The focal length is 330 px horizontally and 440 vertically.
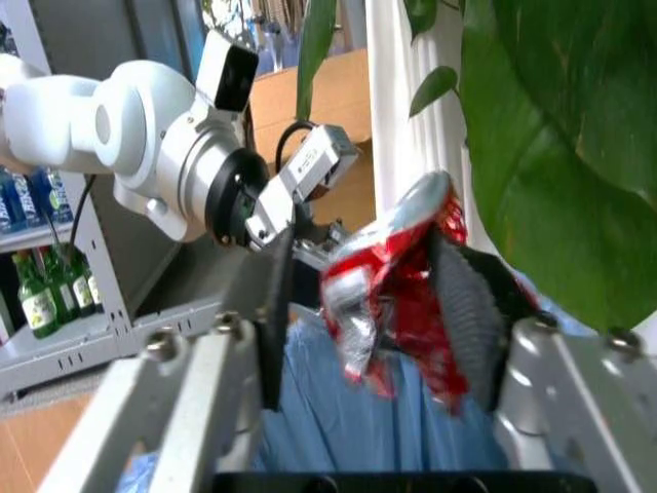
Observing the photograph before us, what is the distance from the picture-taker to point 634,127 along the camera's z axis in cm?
15.1

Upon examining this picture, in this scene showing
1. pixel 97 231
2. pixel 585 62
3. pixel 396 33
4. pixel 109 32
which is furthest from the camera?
pixel 109 32

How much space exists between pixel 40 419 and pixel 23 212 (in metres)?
0.45

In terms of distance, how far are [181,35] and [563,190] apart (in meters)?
2.28

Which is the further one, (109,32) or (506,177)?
(109,32)

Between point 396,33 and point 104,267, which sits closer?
point 396,33

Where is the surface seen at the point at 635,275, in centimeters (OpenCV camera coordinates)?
(17.8, 1.1, 18.5)

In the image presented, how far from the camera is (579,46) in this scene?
0.18 metres

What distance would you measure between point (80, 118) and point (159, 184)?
0.11m

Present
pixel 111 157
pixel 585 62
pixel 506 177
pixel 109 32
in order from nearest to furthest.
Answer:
pixel 585 62, pixel 506 177, pixel 111 157, pixel 109 32

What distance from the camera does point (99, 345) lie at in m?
0.99

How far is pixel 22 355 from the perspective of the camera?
0.99 m

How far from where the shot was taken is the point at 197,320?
100.2cm

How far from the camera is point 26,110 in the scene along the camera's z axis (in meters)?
0.34

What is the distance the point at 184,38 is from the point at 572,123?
7.573 ft

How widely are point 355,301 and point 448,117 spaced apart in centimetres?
57.8

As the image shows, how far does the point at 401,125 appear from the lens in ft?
2.39

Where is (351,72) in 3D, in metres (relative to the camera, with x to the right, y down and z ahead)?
(0.070, -0.342, 0.847)

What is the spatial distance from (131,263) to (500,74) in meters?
1.10

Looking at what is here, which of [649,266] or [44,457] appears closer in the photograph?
[649,266]

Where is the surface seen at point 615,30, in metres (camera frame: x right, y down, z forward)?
(0.139, -0.078, 0.155)

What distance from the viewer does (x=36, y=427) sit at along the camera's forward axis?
882 mm

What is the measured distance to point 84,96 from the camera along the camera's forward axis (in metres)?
0.35
